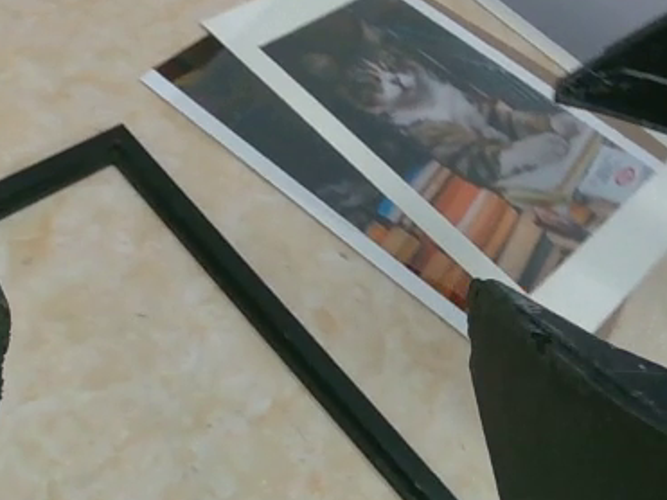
please estimate depth for the surface at <549, 450>
In mm, please. A rough figure will do. Number only.
Answer: 115
Which is nearer to the camera, would you say: the surface at <572, 240> or the surface at <516, 427>?
Answer: surface at <516, 427>
Please give distance of the surface at <71, 366> from the surface at <516, 427>. In mm, please. A rough figure will do. Number only.
Answer: 394
Find the real distance, not the image one, between the surface at <572, 240> and the surface at <331, 477>. In mm, please. A rough figure will do. Number only.
Answer: 295
Is the surface at <331, 477> at less than 400 mm from the camera? Yes or no?
Answer: No
